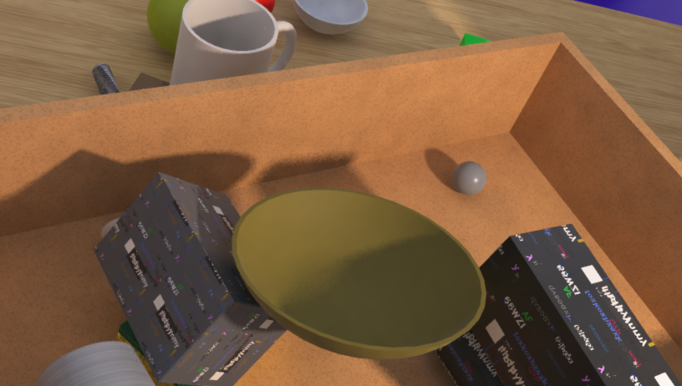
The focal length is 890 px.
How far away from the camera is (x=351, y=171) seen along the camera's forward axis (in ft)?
2.60

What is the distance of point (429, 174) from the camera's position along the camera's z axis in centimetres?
81.8

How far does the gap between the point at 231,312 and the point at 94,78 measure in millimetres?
348

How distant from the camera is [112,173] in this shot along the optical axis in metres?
0.65

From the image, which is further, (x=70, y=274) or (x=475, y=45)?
(x=475, y=45)

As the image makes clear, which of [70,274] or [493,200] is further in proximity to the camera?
[493,200]

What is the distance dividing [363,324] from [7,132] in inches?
10.25

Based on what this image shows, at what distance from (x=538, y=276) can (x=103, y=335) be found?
0.986 ft

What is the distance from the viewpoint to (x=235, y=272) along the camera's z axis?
21.63 inches

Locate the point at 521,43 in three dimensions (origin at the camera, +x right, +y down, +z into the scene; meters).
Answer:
(0.161, -0.133, 0.789)

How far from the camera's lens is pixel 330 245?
2.026ft

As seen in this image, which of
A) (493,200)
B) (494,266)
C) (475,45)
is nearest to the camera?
(494,266)

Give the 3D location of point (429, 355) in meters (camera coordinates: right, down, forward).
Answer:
(0.068, 0.125, 0.682)

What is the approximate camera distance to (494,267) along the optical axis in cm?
60.8

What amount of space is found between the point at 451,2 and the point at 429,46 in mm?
100

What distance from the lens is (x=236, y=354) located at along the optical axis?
56.5cm

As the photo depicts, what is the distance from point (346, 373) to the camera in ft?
2.13

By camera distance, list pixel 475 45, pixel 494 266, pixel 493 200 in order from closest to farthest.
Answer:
pixel 494 266 → pixel 475 45 → pixel 493 200

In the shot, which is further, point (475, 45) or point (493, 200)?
point (493, 200)

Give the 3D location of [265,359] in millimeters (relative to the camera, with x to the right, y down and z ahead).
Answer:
(-55, 120, 640)

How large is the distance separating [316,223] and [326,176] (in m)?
0.17

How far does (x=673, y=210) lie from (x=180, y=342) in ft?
1.41

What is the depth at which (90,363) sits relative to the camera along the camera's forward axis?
51.7 centimetres
